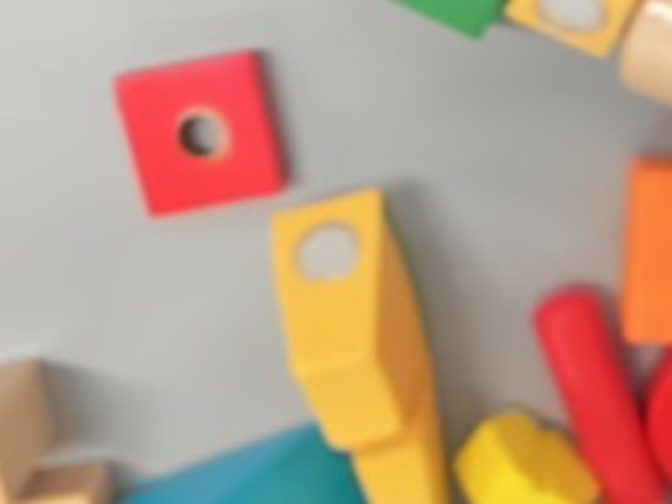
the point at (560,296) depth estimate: 13 inches.
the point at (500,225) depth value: 13 inches.
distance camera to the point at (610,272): 13 inches.
